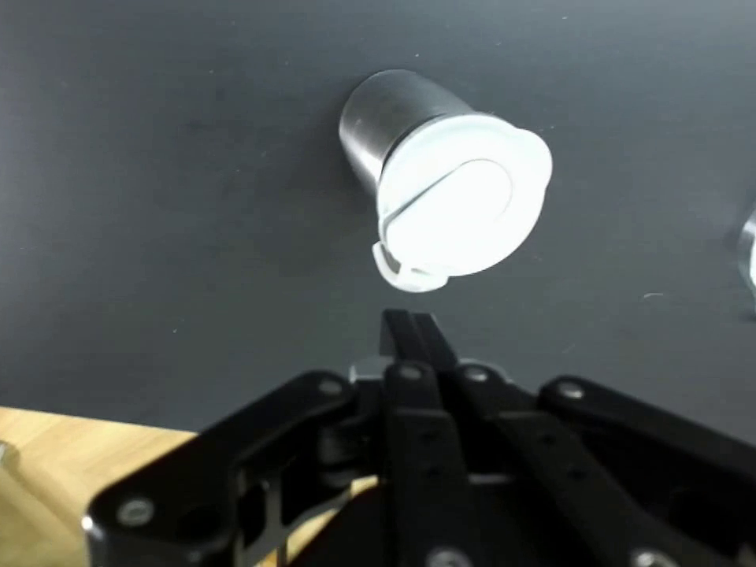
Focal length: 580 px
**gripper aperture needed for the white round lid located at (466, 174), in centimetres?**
Around 8.6 cm, I'd say.

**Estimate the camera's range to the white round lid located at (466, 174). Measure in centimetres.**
Its depth is about 29.3 cm.

